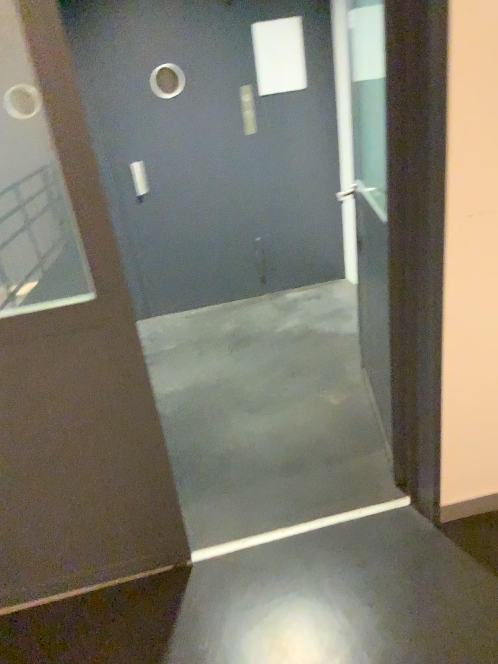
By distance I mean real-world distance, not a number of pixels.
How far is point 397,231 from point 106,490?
50.0 inches

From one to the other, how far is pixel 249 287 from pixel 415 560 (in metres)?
2.62

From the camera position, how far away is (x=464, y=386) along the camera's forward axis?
1742 mm

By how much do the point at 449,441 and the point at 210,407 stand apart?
1.32m

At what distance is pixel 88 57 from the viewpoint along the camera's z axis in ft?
10.9

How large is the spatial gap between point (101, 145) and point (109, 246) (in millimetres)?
2359

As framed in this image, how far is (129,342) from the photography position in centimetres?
160

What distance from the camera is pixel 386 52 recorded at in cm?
156

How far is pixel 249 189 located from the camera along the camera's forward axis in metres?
3.86

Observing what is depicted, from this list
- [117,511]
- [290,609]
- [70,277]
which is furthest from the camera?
[117,511]

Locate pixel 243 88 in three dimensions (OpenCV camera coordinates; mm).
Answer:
(-26, -1540, 3576)

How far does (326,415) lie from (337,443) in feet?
0.75

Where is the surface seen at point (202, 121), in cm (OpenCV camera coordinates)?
(-30, -134, 362)

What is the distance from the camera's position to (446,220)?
1.49 meters

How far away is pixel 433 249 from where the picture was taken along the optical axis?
1.56 m

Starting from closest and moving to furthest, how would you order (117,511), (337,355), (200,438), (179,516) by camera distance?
(117,511) < (179,516) < (200,438) < (337,355)

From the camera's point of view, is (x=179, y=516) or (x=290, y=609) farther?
(x=179, y=516)

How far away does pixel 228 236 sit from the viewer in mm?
3973

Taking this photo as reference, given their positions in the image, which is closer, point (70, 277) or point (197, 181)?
point (70, 277)

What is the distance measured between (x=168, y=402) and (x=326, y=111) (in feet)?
7.44

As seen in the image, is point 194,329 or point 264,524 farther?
point 194,329

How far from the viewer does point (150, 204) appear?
3.77 m

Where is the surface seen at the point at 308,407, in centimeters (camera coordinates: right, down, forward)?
(30, 41, 272)
